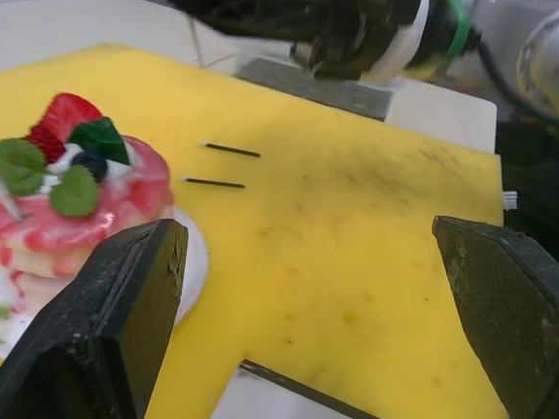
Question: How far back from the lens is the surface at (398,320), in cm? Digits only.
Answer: 22

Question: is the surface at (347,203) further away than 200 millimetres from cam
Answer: yes

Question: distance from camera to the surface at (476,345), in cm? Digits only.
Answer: 8

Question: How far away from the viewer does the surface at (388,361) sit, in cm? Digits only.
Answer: 20

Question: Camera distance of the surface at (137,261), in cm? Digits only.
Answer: 7

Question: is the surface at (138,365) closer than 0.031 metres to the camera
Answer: no

